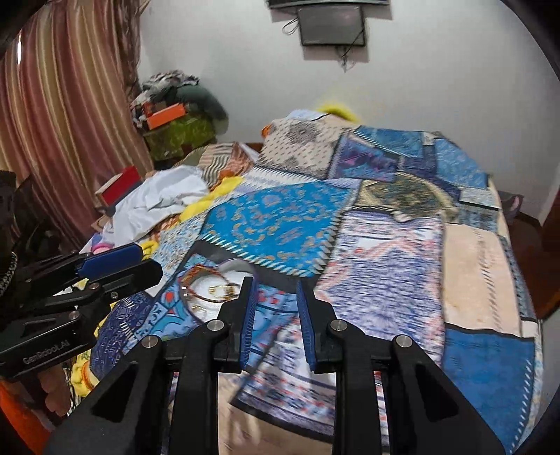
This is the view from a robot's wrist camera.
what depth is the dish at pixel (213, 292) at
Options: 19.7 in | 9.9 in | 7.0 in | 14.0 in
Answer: 9.9 in
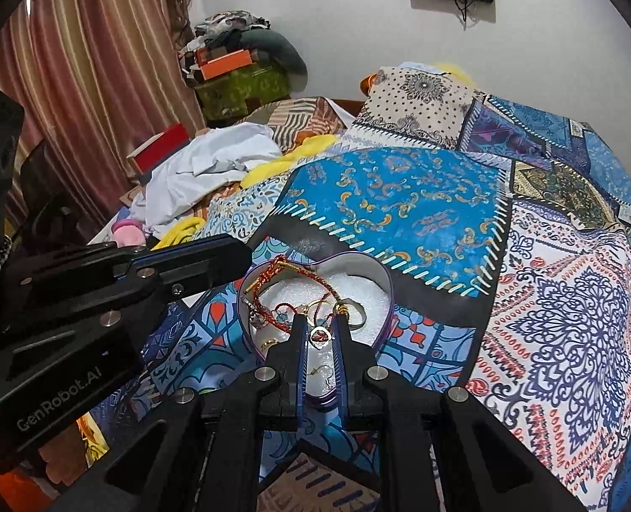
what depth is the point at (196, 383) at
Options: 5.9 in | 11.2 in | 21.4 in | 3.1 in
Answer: 5.9 in
